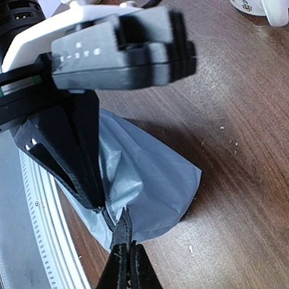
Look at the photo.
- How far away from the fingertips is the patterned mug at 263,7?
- 197 mm
